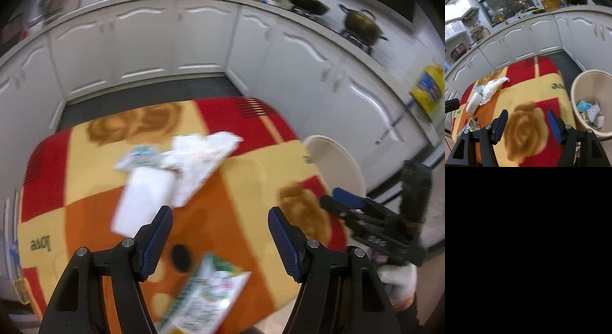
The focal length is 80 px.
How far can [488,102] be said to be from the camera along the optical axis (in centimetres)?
24.4

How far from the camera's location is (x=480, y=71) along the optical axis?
111.6 centimetres

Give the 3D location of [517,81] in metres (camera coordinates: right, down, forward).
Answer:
(-0.037, -0.008, 0.261)

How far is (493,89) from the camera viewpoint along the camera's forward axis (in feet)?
0.790

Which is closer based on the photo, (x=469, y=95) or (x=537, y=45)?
(x=469, y=95)

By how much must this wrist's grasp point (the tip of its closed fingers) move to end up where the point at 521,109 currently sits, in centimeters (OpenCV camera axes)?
(-1.4, 1.2, 5.6)

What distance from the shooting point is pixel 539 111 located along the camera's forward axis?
16.1 cm

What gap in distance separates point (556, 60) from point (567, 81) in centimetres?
47.2

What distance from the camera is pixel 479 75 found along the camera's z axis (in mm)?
1092

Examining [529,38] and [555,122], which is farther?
[529,38]

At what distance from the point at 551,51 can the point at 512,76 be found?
4.036 feet

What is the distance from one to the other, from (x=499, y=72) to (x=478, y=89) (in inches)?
5.26

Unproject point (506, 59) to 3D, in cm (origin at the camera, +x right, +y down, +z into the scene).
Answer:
(-40.9, -44.9, 139.8)

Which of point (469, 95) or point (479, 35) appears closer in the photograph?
point (469, 95)

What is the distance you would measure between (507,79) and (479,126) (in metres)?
0.182

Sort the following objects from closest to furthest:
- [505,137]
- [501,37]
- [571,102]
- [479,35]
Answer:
[505,137] < [571,102] < [501,37] < [479,35]

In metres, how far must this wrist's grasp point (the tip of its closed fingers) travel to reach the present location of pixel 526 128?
0.047

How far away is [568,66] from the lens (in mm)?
955

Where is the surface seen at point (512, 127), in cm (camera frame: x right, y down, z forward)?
(-3.5, 9.8, 15.4)

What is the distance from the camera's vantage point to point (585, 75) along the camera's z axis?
26.4 cm

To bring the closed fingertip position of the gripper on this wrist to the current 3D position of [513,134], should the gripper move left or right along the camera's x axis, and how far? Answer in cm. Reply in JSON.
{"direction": "left", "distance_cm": 2.9}

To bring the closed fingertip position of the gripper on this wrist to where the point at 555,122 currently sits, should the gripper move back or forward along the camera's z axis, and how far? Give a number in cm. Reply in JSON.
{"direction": "back", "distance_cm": 4.6}

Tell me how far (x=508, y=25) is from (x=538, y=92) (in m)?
1.212

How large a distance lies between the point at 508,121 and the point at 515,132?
0.118 ft

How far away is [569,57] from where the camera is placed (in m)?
1.074

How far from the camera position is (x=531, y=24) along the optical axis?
37.88 inches

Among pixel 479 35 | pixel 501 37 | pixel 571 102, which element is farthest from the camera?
pixel 479 35
